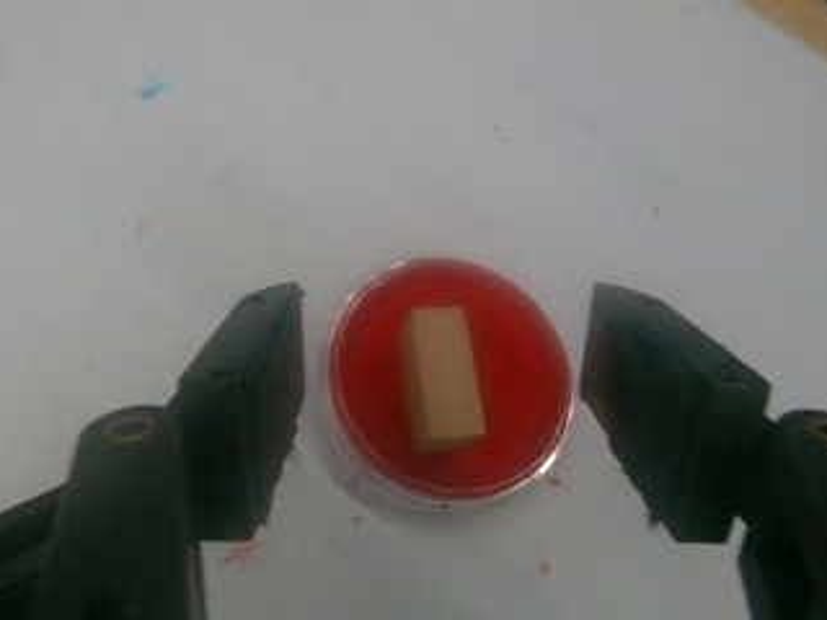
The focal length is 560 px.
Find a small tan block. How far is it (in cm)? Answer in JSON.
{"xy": [443, 381], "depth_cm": 14.7}
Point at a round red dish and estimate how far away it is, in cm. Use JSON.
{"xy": [512, 375], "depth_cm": 17.5}
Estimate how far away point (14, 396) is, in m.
0.16
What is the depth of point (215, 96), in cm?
21.5
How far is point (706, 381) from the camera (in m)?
0.07
